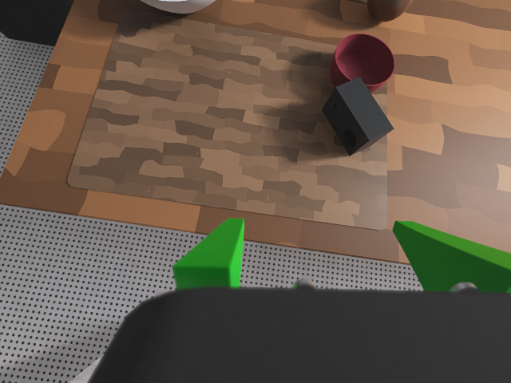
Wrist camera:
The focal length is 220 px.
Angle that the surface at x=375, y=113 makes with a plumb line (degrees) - 90°
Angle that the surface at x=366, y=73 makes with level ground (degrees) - 0°
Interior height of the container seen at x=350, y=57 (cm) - 3 centimetres
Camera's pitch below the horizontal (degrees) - 77°
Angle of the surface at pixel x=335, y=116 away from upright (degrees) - 0°
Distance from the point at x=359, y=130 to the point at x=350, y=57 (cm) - 15 centimetres
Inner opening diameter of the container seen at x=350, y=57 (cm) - 8 centimetres
